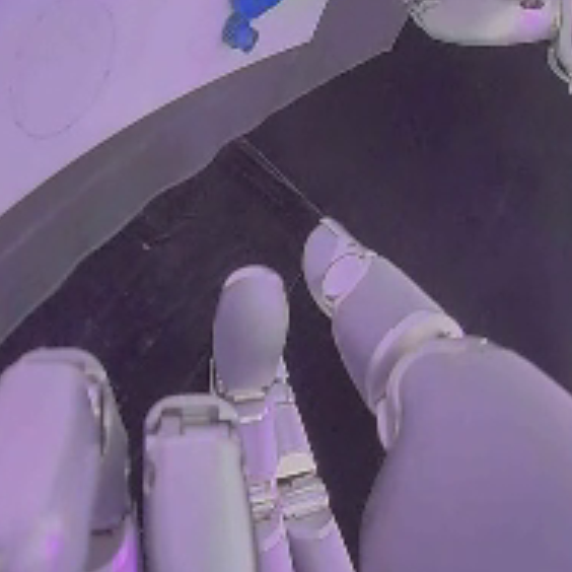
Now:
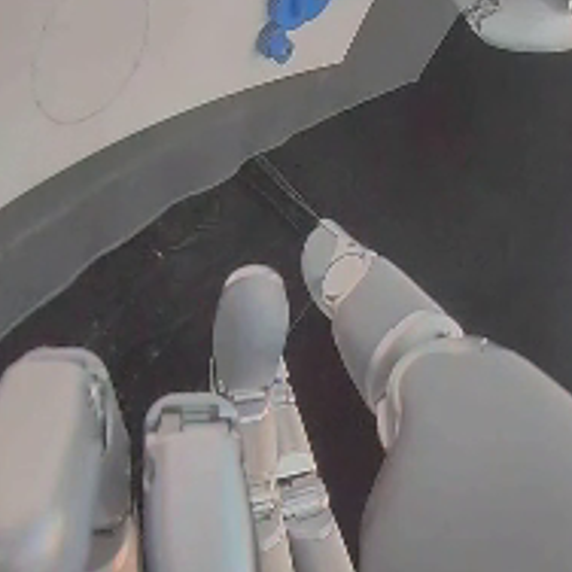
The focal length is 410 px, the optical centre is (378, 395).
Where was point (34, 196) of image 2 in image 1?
[22, 207]
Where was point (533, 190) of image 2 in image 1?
[515, 147]
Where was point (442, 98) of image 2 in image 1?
[418, 64]
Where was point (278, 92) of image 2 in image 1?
[248, 77]
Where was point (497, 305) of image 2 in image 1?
[484, 265]
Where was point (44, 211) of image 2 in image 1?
[32, 219]
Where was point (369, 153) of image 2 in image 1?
[349, 125]
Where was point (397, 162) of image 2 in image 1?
[376, 131]
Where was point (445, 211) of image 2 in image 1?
[428, 175]
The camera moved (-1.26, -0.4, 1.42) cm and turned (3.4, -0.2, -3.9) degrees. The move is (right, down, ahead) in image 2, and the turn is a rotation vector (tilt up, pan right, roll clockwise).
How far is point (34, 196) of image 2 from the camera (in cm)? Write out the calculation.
Same point in image 1: (22, 207)
Lens distortion: too large to triangulate
Depth ~ 16.0 cm
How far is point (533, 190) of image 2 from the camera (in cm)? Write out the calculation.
Same point in image 1: (515, 147)
Lens distortion: too large to triangulate
Depth ~ 94.1 cm
